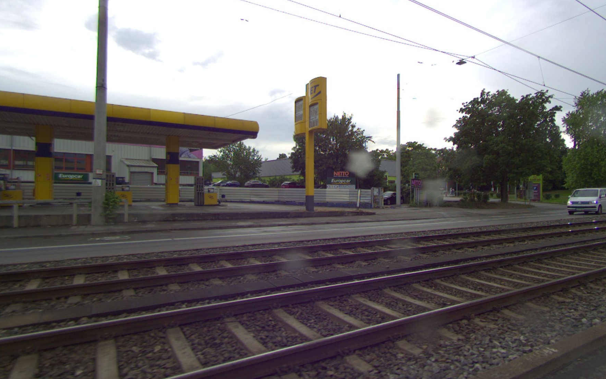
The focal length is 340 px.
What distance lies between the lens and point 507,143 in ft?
108

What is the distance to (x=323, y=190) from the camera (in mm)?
30014

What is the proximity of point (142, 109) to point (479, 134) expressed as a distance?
32.4 m

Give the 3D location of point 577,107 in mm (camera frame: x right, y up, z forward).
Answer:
(41936, 12020, 52106)

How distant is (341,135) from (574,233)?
3827cm

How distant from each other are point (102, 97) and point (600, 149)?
65.1m

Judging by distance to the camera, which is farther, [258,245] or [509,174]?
[509,174]

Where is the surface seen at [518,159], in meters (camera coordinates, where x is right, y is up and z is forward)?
(20.81, 2.84, 32.94)

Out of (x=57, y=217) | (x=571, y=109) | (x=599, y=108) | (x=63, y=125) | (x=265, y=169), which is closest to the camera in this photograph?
(x=57, y=217)

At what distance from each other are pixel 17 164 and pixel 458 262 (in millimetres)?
41907

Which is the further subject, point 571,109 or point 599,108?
point 571,109

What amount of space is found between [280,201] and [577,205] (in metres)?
23.4

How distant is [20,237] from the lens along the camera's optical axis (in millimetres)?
11831

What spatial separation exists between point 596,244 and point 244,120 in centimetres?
1766

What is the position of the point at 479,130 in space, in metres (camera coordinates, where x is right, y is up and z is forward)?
(20.79, 6.71, 40.05)

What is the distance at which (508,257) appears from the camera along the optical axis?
780 cm

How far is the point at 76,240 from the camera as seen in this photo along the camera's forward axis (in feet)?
37.8

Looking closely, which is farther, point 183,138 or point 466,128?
point 466,128

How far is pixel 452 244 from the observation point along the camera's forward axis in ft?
31.2

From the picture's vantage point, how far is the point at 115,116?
57.3ft

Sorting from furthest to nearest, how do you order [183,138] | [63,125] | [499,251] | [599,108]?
[599,108] > [183,138] > [63,125] > [499,251]

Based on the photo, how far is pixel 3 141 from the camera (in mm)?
33176

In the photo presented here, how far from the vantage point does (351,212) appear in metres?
23.0
